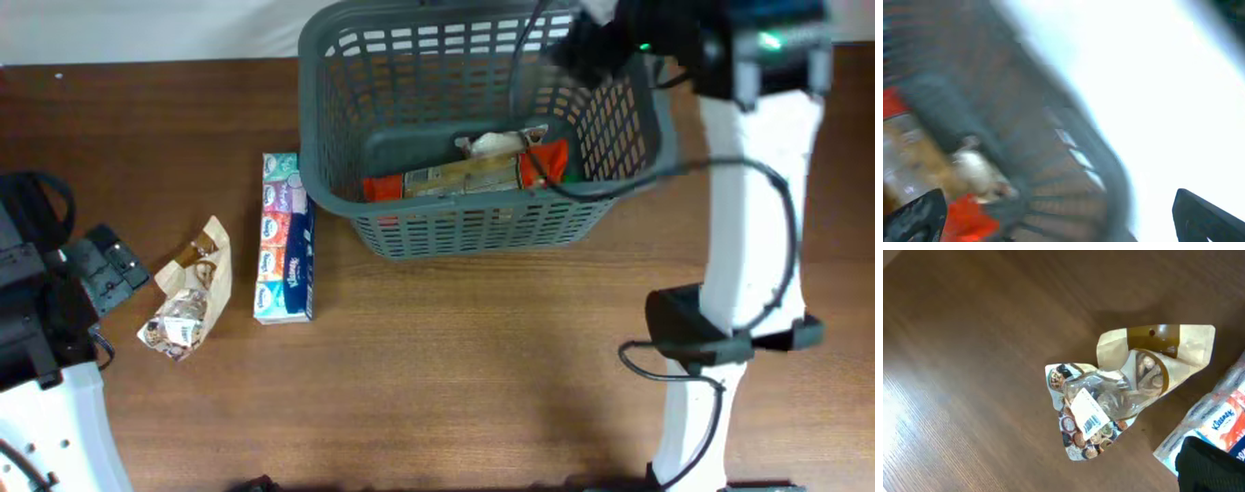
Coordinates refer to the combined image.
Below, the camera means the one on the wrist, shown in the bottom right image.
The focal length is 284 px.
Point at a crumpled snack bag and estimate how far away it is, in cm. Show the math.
Pixel: (1105, 407)
Endpoints: (1058, 418), (1214, 329)
Size in pixels = √((1214 − 1058)² + (418 − 329)²) = 180 px
True size ≈ 20.6 cm
Distance = focal length × true size ÷ size in pixels = 284 × 20.6 ÷ 180 = 32.5 cm
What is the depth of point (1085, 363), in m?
0.406
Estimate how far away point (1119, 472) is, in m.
0.374
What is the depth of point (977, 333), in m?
0.439
